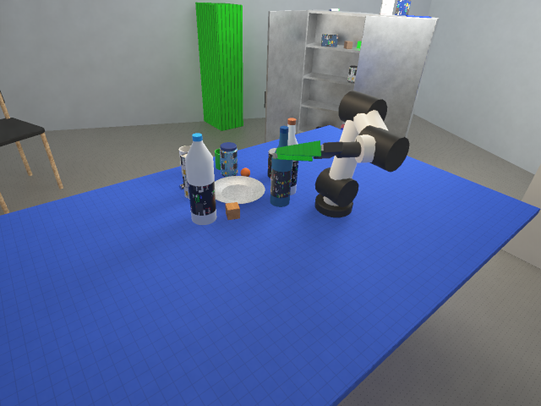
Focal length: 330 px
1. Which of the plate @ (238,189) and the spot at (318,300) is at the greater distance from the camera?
The plate @ (238,189).
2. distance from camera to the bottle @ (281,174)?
1194 millimeters.
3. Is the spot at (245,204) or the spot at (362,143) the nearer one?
The spot at (362,143).
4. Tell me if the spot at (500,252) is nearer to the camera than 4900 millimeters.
Yes.
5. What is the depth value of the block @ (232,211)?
1169 millimeters.
